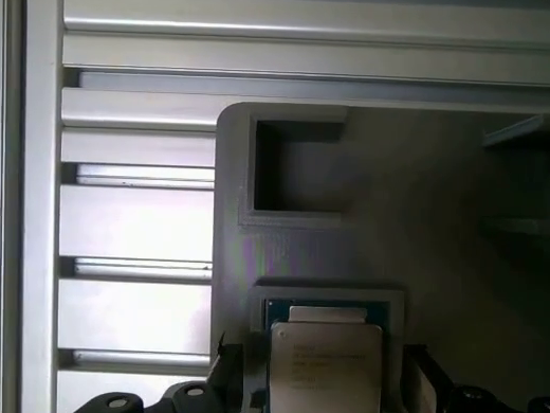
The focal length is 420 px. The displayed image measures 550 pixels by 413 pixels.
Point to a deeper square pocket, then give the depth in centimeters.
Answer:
(295, 165), 16.8 centimeters

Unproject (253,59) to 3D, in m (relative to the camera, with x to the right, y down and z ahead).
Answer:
(-0.009, -0.060, 0.176)

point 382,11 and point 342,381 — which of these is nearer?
point 342,381

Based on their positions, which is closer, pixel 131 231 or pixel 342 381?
pixel 342 381

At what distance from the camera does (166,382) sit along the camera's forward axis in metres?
0.179

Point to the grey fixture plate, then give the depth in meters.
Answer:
[459, 182], 0.165 meters

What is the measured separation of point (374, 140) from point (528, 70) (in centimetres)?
7.2

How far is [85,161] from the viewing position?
0.178 meters

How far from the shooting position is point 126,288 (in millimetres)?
177

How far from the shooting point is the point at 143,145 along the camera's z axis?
0.178 meters

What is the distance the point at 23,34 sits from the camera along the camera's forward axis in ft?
0.599

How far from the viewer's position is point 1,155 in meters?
0.178

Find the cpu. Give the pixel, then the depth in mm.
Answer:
(327, 341), 153 mm

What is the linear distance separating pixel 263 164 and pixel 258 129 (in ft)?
0.074

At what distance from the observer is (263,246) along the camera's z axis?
167mm

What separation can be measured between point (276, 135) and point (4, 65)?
0.119 meters

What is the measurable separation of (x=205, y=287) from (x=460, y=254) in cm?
10.6

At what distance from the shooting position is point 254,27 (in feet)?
0.577

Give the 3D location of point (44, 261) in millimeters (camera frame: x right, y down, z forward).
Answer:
(-97, 23, 179)
